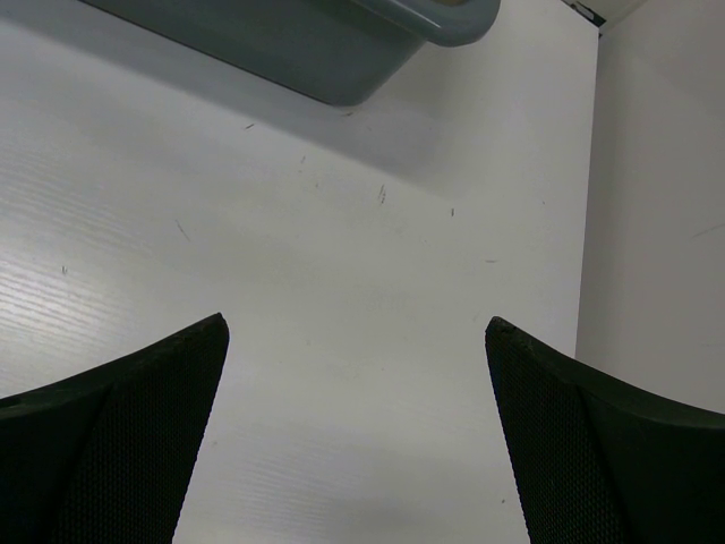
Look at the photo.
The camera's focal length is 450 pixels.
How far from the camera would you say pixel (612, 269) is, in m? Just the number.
0.454
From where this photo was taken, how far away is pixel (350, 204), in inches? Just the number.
13.9
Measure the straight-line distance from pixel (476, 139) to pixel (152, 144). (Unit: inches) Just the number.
11.2
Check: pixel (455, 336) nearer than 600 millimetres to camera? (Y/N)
Y.
